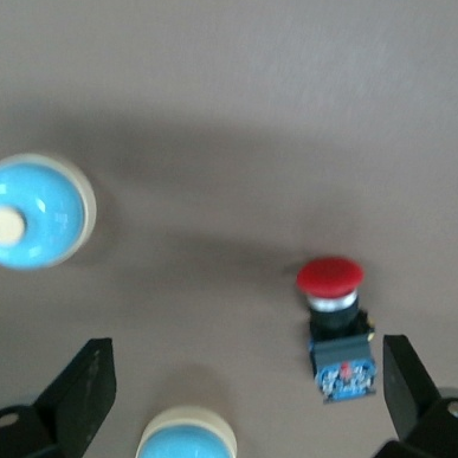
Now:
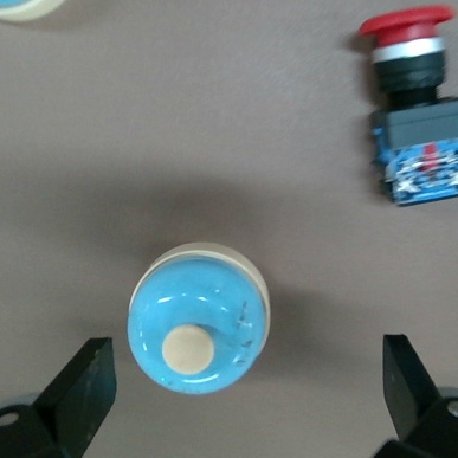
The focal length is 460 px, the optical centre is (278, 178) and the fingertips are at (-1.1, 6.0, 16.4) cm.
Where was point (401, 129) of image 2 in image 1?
[324, 354]
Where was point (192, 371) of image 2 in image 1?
out of view
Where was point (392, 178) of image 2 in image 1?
[319, 384]
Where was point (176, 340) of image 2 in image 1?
out of view
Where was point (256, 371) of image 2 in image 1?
out of view
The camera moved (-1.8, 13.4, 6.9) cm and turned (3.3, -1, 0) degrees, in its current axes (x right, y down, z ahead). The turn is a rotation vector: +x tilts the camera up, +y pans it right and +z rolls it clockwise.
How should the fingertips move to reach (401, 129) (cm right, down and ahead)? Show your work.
In image 1: (324, 354)
Lens distortion: small
Without the rotation = (324, 354) rotated by (-3.3, 1, 0) degrees = (333, 385)
Disparity in y = 385 - 129 = 256 px
Pixels from centre = 385 - 178 = 207 px
Depth = (focal length × move down - pixels from centre × move ahead) / disparity = (460 × 13.4 - 207 × 6.9) / 256 = (6164 - 1428.3) / 256 = 4735.7 / 256 = 18.5 cm
Right of the camera = (x - centre x) × depth / focal length = (401 - 278) × 18.5 / 460 = 4.9 cm
Down from the camera = (y - centre y) × depth / focal length = (129 - 178) × 18.5 / 460 = -2.0 cm
From the fingertips = (right, down, depth) - fingertips = (4.9, -2.0, 18.5) - (-1.1, 6.0, 16.4) = (6.0, -8.0, 2.1) cm
Would closing now pinch that exact spot? no
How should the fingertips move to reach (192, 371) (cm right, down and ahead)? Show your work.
In image 1: out of view, so can't triangulate
Depth ≈ 17.8 cm
Right of the camera = (x - centre x) × depth / focal length = (192 - 278) × 17.8 / 460 = -3.3 cm
Down from the camera = (y - centre y) × depth / focal length = (371 - 178) × 17.8 / 460 = 7.5 cm
From the fingertips = (right, down, depth) - fingertips = (-3.3, 7.5, 17.8) - (-1.1, 6.0, 16.4) = (-2.2, 1.5, 1.4) cm
Would closing now pinch that exact spot? maybe
